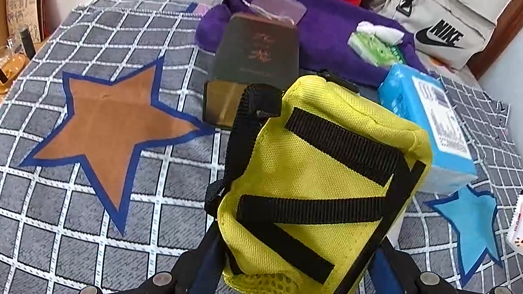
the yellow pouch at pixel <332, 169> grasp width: 68 millimeters
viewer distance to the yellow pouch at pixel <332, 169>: 97 millimeters
